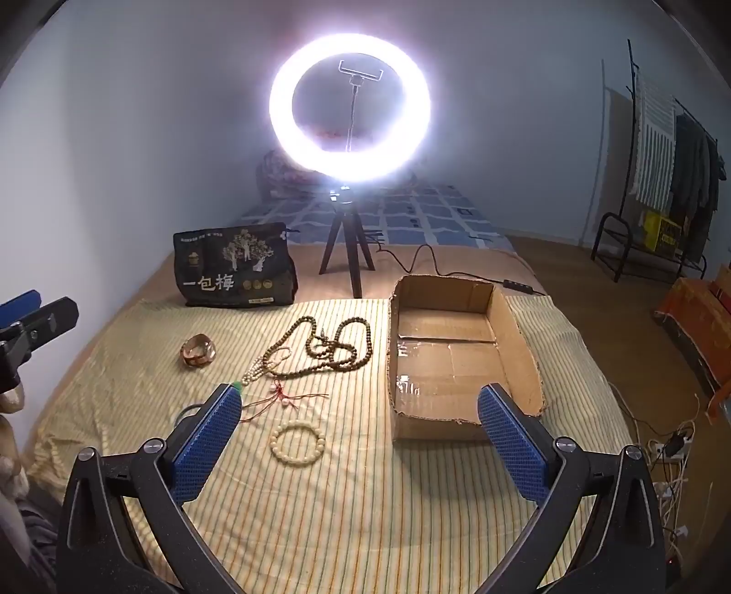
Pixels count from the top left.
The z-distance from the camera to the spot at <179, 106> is 0.55 m.
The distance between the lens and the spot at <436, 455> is 0.26 m.
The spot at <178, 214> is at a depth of 0.68 m.
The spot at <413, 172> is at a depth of 1.14 m.
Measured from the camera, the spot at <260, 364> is 0.36 m away.
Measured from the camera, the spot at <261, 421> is 0.30 m away.
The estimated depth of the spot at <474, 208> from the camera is 1.10 m.
